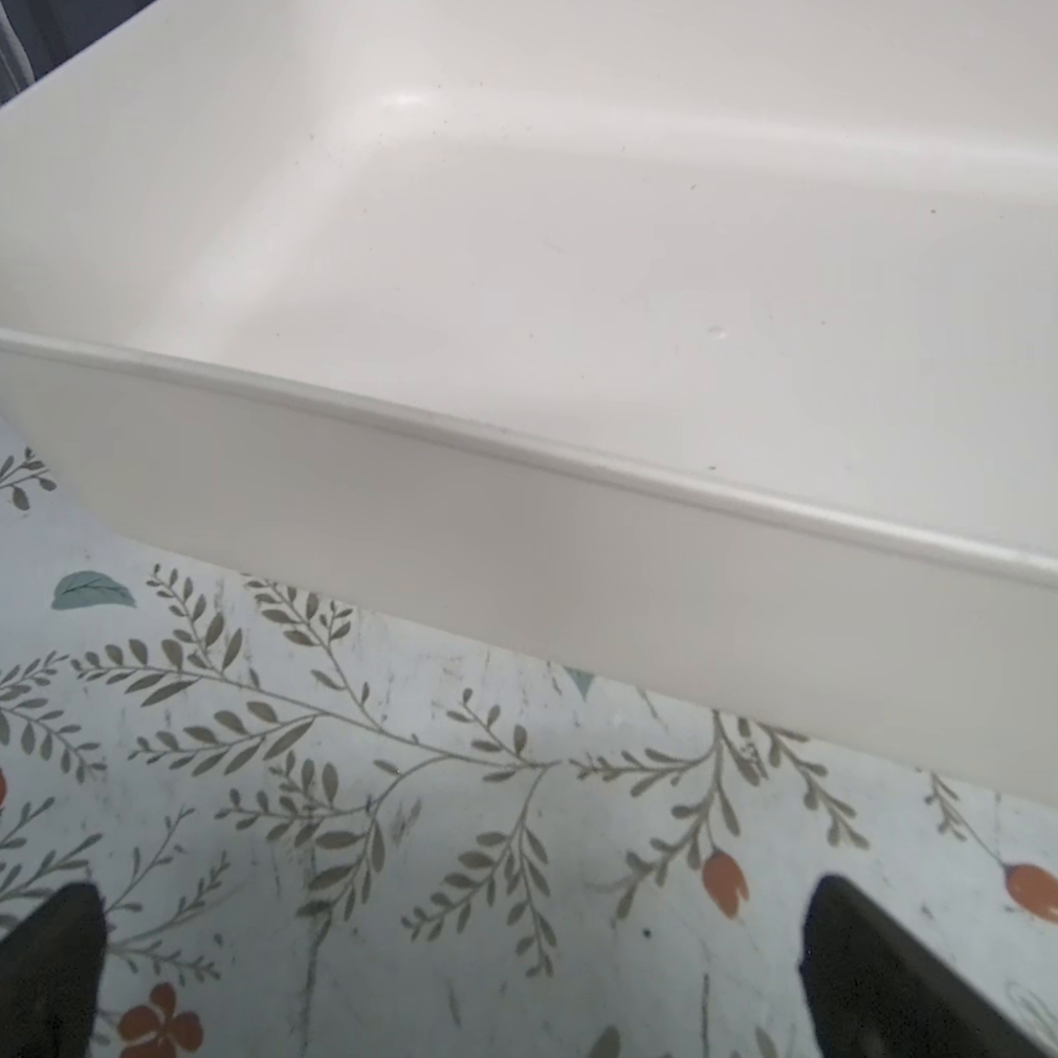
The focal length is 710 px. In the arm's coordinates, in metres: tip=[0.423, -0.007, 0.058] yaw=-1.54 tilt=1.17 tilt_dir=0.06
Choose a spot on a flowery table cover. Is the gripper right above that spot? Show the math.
Flowery table cover: at (452, 868)
Where the gripper would land: (464, 976)
Gap right in the picture ≈ -0.002 m
Gap up in the picture ≈ 0.018 m
Picture right, in the arm's axes = (cos(yaw), sin(yaw)) = (cos(-1.54), sin(-1.54)) = (0.031, -1.000)
Picture up, in the arm's axes = (-sin(yaw), cos(yaw)) = (1.000, 0.031)
Move = gap right × picture right + gap up × picture up = -0.002 × (0.031, -1.000) + 0.018 × (1.000, 0.031) = (0.018, 0.003) m
Goal = tip + move = (0.423, -0.007) + (0.018, 0.003) = (0.441, -0.004) m
Distance to move = √(0.018² + 0.003²) = 0.018 m
Lined up (within 0.02 m)? 0.018 < 0.02, so yes
